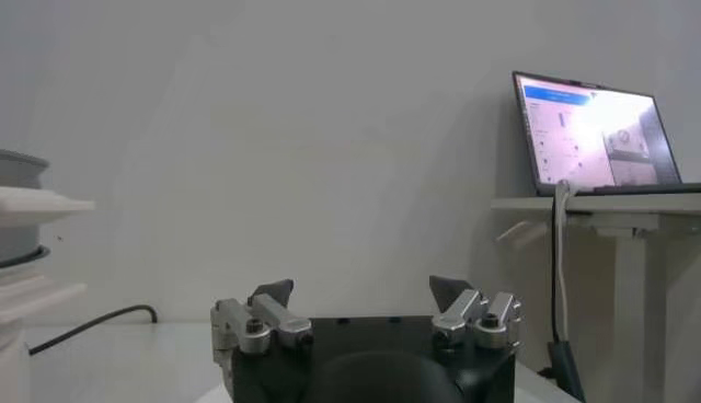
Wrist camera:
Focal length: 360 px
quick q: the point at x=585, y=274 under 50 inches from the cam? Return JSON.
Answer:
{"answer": true}
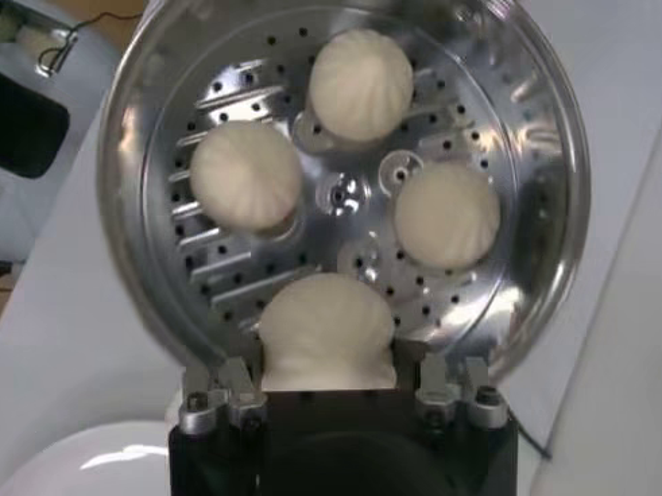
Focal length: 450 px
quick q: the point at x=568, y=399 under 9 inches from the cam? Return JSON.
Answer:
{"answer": false}
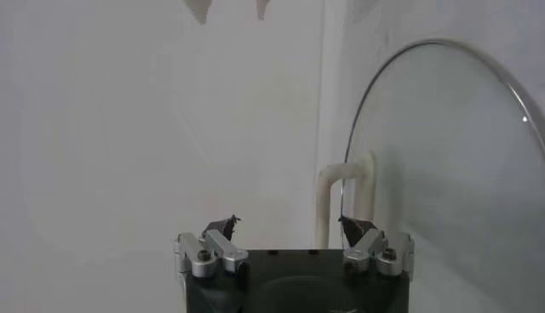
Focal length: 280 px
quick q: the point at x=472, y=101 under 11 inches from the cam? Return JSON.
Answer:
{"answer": true}
